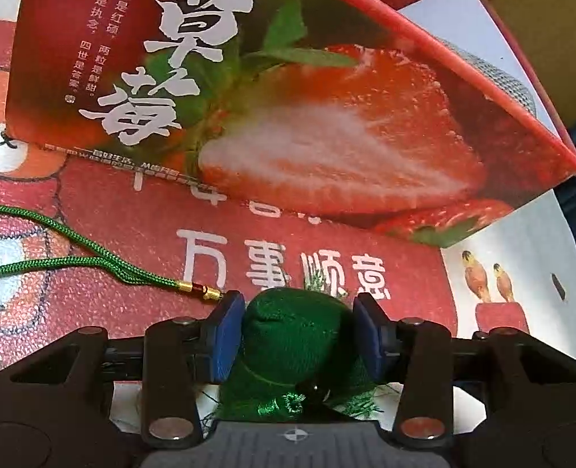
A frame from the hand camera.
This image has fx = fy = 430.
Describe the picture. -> A black gripper has its fingers on either side of a shiny green pouch on a red surface printed with Chinese characters, with strawberry packaging behind it.
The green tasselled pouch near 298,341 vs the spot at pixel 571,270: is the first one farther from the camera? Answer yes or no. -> no
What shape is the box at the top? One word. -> Rectangular
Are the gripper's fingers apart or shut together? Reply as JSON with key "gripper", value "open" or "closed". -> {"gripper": "open"}
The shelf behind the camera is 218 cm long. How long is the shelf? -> The shelf is 218 cm long.
